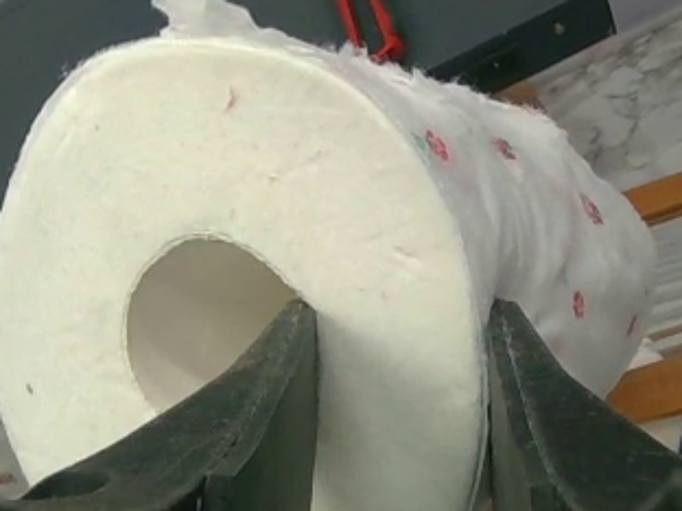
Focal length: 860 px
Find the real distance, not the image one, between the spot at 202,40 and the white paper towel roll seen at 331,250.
4.2 centimeters.
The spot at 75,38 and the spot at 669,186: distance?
43.7 centimeters.
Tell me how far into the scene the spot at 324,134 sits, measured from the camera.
13.6 centimeters.
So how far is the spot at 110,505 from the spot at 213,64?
9.0 centimeters.
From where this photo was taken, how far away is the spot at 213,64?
14.5 centimeters.
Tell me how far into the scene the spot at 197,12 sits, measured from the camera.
15.4 centimeters.
